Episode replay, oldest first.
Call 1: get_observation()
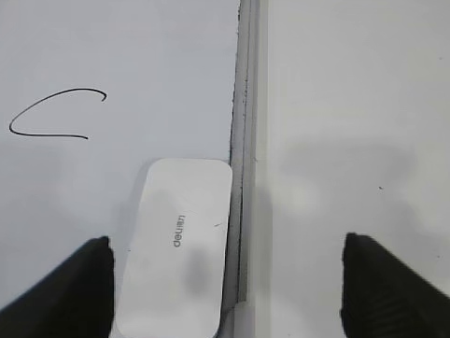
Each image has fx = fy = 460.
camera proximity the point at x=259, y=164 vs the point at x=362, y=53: The point at x=259, y=164.
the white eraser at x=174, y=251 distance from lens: 283 mm.
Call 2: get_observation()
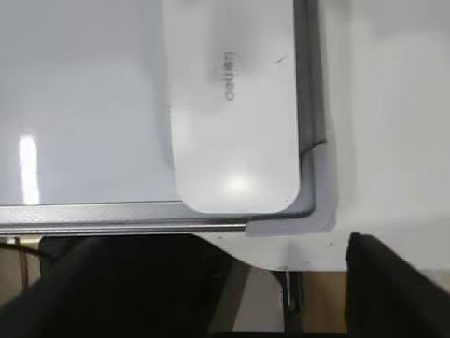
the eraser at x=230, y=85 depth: 212 mm.
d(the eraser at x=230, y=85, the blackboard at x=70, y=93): 100 mm.
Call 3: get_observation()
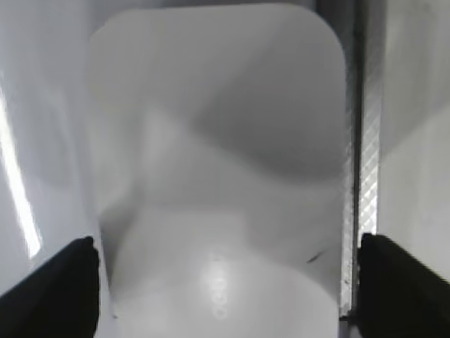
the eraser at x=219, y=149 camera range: 106 mm.
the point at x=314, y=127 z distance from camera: 103 mm.
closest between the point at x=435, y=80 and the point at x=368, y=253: The point at x=368, y=253.
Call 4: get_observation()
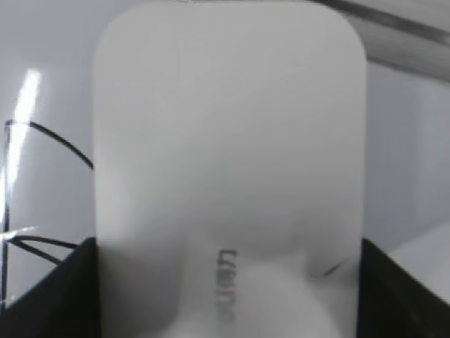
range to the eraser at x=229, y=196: 101 mm.
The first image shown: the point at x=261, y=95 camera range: 409 mm.
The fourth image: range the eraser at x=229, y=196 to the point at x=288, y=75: 29 mm.
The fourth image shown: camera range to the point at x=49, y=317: 81 mm.
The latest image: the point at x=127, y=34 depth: 98 mm.
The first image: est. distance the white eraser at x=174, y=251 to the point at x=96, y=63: 226 mm.
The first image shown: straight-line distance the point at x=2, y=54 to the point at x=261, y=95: 251 mm.
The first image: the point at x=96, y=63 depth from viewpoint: 429 mm.
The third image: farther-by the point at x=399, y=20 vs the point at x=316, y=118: 23 mm.
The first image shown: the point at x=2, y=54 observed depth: 443 mm.
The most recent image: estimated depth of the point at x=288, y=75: 98 mm.
